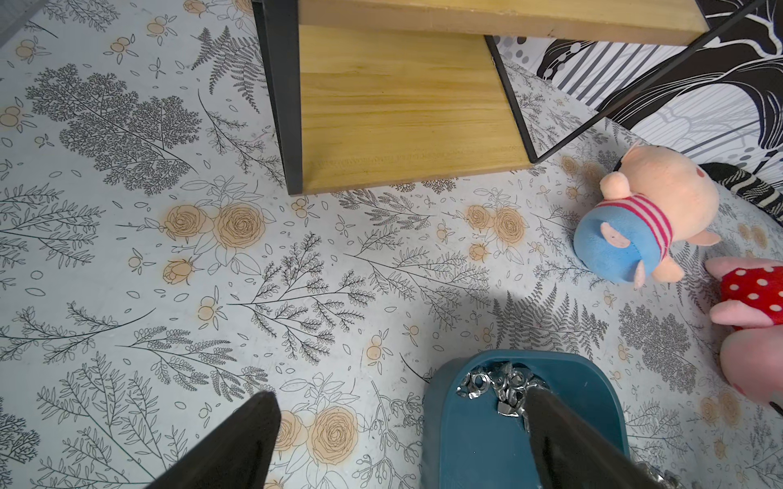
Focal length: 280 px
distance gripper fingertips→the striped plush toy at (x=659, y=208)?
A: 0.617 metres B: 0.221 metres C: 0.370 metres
C
